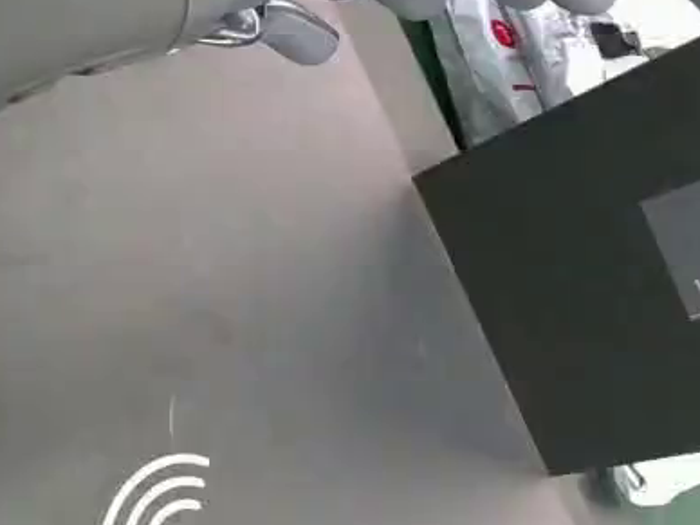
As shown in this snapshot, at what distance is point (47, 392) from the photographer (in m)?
0.201

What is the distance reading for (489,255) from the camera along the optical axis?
318 millimetres

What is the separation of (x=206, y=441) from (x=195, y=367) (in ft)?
0.070

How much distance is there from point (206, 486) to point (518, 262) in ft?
0.496

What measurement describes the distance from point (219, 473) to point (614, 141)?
173mm

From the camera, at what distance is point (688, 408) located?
0.281 metres

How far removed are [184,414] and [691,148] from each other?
18.4 cm

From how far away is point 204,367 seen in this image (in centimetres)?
23.6

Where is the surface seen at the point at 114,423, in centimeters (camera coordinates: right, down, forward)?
(-6.0, 4.1, 21.1)

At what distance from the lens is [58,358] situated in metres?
0.206

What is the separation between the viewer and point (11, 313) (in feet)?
0.658

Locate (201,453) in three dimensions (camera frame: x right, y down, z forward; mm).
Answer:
(-41, 53, 226)

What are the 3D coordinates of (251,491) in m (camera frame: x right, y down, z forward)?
(-0.028, 0.066, 0.234)

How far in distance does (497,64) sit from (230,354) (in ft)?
0.740

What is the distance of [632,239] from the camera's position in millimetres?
276

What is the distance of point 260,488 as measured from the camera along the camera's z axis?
236mm

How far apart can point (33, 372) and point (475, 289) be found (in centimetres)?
18.3

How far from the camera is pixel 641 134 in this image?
26.3cm
